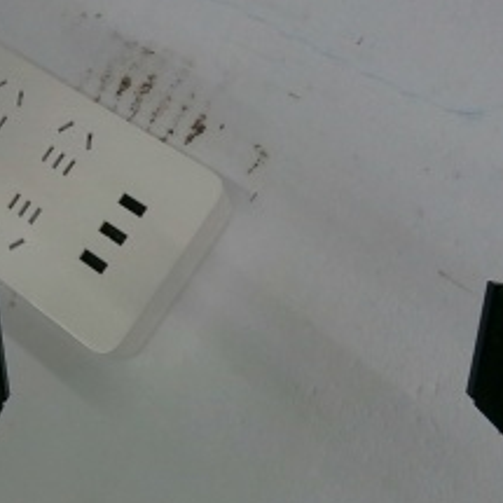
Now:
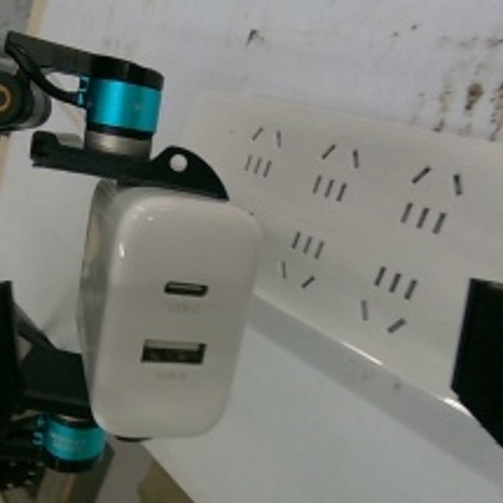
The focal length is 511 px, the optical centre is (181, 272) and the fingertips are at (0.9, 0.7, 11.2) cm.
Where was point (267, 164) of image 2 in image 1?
out of view
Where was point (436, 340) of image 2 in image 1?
[45, 260]
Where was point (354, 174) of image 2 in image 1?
[15, 111]
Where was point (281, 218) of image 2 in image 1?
out of view
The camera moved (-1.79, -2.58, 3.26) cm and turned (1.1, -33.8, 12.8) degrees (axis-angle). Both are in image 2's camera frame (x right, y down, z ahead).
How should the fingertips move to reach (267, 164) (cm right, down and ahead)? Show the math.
In image 1: out of view, so can't triangulate
Depth ≈ 23.6 cm
Right of the camera = (x - centre x) · depth / focal length = (267 - 181) · 23.6 / 511 = 4.0 cm
Down from the camera = (y - centre y) · depth / focal length = (164 - 272) · 23.6 / 511 = -5.0 cm
From the fingertips = (right, down, depth) - fingertips = (4.0, -5.0, 23.6) - (0.9, 0.7, 11.2) = (3.1, -5.7, 12.4) cm
Between the fingers? no
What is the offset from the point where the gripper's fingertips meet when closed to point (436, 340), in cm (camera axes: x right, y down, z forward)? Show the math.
In image 1: (45, 260)
Lens distortion: small
Corrected for the turn = (45, 260) rotated by (-1.1, 33.8, -12.8) degrees = (355, 266)
Shift in x = 355 - 436 = -81 px
Pixels from centre = 355 - 181 = 174 px
Depth = (focal length · move right - pixels from centre · move ahead) / shift = (511 · (-1.79) - 174 · 3.26) / (-81) = (-914.69 - 567.24) / (-81) = -1481.93 / (-81) = 18.3 cm
Right of the camera = (x - centre x) · depth / focal length = (436 - 181) · 18.3 / 511 = 9.1 cm
Down from the camera = (y - centre y) · depth / focal length = (340 - 272) · 18.3 / 511 = 2.4 cm
From the fingertips = (right, down, depth) - fingertips = (9.1, 2.4, 18.3) - (0.9, 0.7, 11.2) = (8.2, 1.7, 7.1) cm
Between the fingers? no
